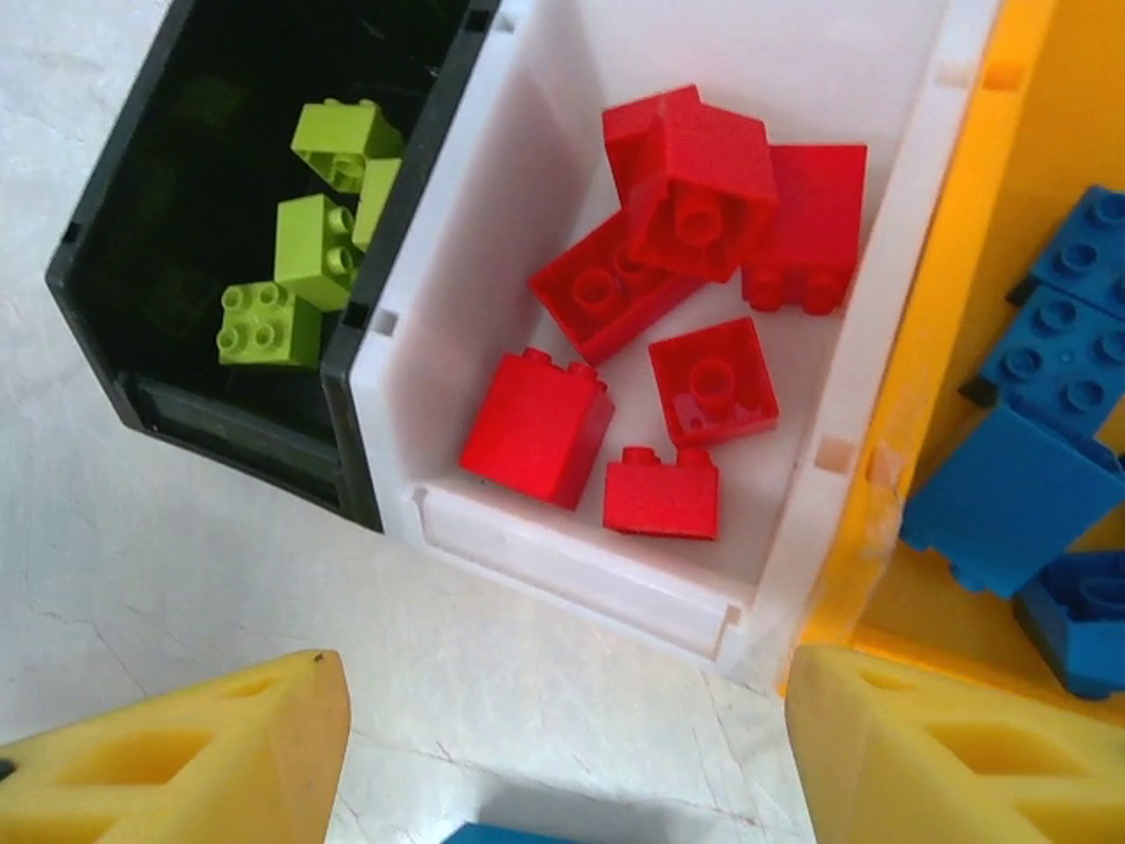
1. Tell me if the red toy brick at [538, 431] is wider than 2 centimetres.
yes
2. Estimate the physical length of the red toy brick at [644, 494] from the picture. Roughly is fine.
3 centimetres
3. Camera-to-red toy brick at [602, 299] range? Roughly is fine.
22 centimetres
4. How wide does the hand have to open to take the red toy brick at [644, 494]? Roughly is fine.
2 centimetres
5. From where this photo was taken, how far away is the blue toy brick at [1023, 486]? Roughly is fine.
16 centimetres
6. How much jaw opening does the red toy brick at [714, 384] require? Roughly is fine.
3 centimetres
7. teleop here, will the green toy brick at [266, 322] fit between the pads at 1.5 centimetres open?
no
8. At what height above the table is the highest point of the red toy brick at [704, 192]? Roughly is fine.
6 centimetres
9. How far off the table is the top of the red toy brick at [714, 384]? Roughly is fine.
3 centimetres
